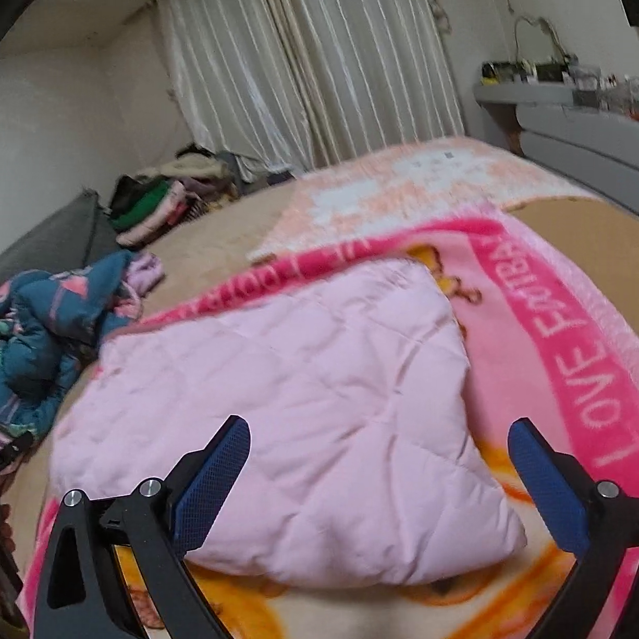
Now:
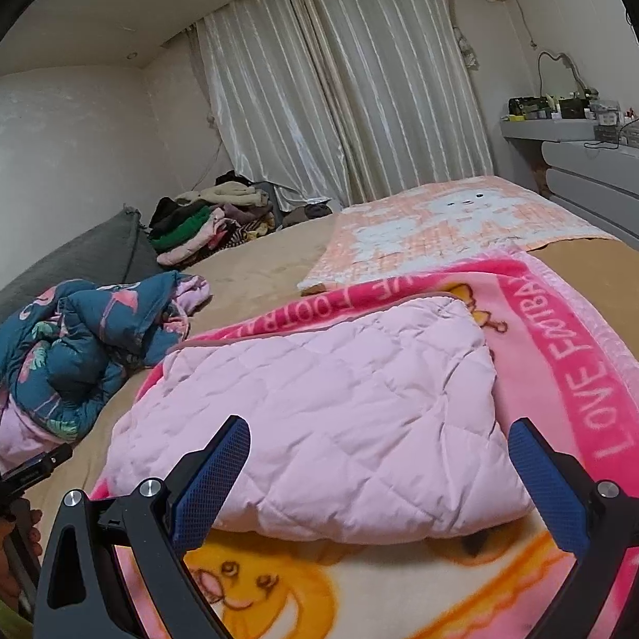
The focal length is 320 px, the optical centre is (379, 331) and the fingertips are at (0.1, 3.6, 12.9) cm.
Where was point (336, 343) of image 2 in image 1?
[268, 324]
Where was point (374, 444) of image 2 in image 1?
[302, 465]
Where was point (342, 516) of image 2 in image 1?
[266, 559]
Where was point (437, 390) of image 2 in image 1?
[388, 386]
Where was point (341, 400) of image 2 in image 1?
[263, 400]
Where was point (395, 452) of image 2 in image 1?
[330, 475]
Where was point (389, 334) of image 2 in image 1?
[330, 310]
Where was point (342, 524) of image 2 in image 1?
[267, 568]
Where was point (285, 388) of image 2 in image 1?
[205, 383]
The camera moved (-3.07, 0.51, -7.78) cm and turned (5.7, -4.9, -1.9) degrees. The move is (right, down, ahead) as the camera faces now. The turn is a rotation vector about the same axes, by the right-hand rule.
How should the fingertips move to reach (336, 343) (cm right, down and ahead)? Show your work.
Match in image 1: (268, 324)
Lens distortion: too large to triangulate
Estimated depth ~ 38.0 cm
Right of the camera = (x - centre x) * depth / focal length = (336 - 379) * 38.0 / 320 = -5.1 cm
Down from the camera = (y - centre y) * depth / focal length = (343 - 331) * 38.0 / 320 = 1.4 cm
From the fingertips = (right, down, depth) - fingertips = (-5.1, 1.4, 38.0) - (0.1, 3.6, 12.9) = (-5.2, -2.2, 25.1) cm
Would closing now pinch that exact spot? no
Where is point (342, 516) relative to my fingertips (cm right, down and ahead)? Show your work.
Match in image 1: (266, 559)
Lens distortion: too large to triangulate
Estimated depth ~ 21.4 cm
Right of the camera ~ -2.8 cm
Down from the camera ~ 14.1 cm
From the fingertips = (right, down, depth) - fingertips = (-2.8, 14.1, 21.4) - (0.1, 3.6, 12.9) = (-2.9, 10.5, 8.5) cm
Would closing now pinch that exact spot? no
